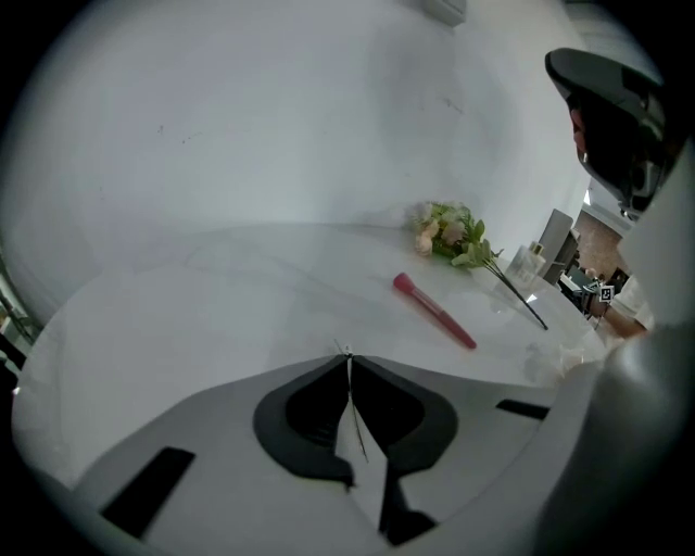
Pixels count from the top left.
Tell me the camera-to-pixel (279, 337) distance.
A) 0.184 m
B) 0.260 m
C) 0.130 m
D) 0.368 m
C)
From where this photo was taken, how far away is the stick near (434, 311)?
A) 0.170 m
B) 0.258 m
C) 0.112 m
A)
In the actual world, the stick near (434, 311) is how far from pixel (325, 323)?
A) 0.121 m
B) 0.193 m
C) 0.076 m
A)
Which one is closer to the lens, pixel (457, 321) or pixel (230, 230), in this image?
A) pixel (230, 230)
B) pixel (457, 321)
B)
